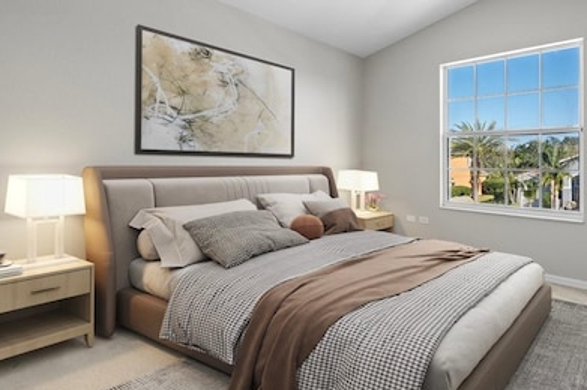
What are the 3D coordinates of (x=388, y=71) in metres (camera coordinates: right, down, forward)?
(1.21, -1.57, 5.19)

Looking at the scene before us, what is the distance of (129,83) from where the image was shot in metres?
3.39

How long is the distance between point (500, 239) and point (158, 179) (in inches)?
133

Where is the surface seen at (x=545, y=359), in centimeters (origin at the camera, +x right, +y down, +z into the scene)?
(152, 99, 247)

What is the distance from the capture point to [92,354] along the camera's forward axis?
2822 mm

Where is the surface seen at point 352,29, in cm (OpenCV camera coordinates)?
(68, -189, 467)

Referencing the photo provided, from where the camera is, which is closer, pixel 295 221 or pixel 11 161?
pixel 11 161

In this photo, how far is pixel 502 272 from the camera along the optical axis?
2.58 metres

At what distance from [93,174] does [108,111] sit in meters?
0.52

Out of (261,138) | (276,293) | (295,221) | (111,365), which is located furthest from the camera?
(261,138)

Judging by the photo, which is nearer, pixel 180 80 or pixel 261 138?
pixel 180 80

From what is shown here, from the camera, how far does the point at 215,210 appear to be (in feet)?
10.8

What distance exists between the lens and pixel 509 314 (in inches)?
86.4

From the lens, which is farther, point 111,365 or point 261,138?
point 261,138

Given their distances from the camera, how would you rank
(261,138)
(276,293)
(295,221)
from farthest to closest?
1. (261,138)
2. (295,221)
3. (276,293)

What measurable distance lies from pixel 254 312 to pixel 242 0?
9.56 ft

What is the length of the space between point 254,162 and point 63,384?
2383 mm

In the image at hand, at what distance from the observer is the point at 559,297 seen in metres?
3.53

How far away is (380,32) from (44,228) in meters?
3.80

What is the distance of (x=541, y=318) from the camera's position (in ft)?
9.03

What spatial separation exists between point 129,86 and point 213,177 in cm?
97

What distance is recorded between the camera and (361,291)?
7.24 ft

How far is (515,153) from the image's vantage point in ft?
13.9
